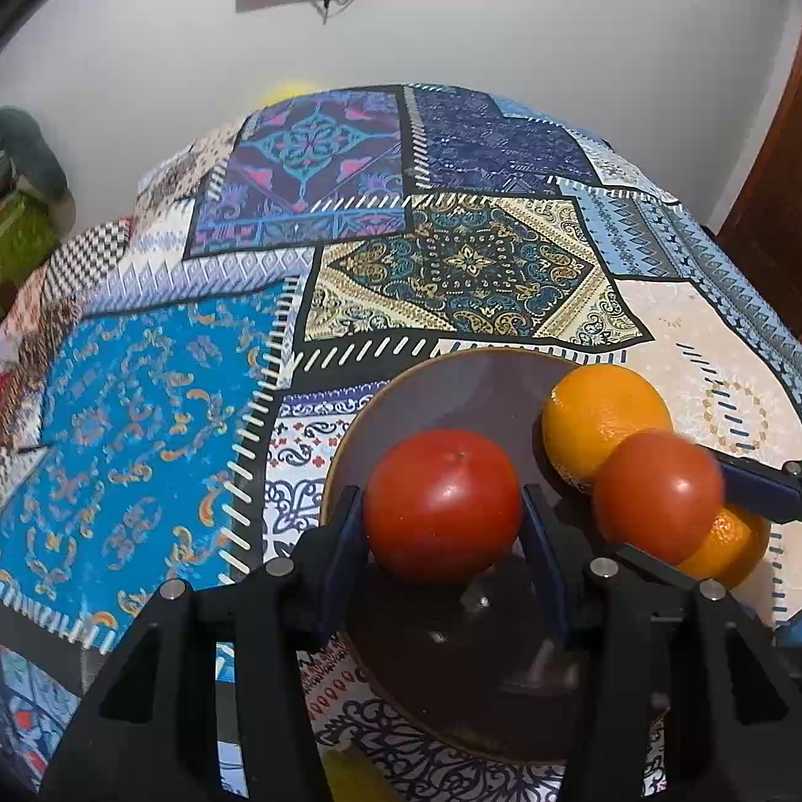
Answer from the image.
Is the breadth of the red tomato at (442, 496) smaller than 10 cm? Yep
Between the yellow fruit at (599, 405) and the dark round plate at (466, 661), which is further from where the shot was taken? The yellow fruit is the farther one.
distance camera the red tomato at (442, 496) Looks like 9.4 cm.
